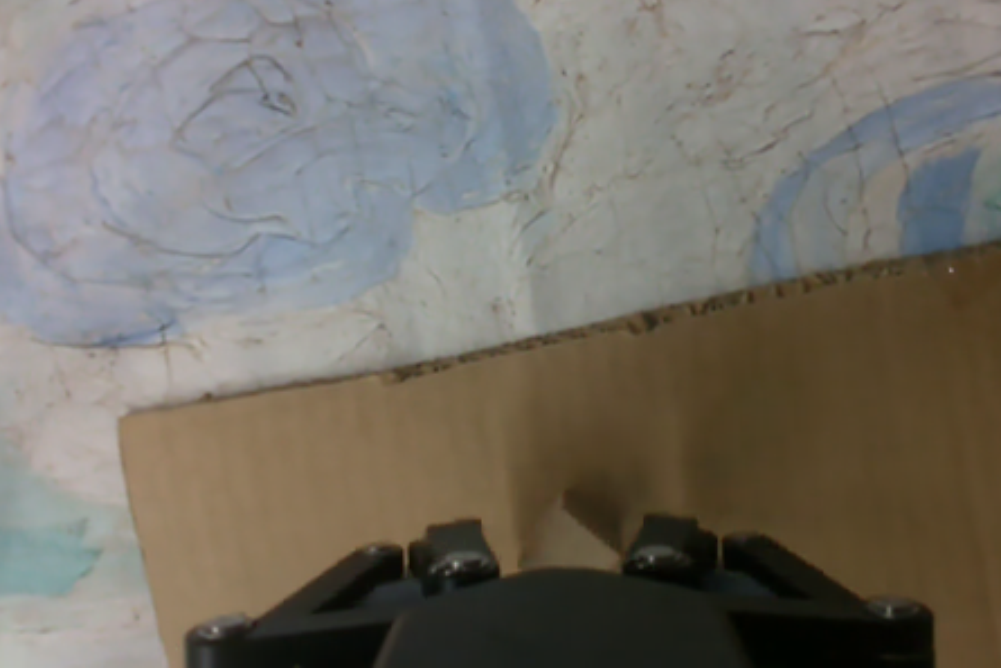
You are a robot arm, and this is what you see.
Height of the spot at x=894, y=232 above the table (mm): 0
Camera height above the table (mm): 280
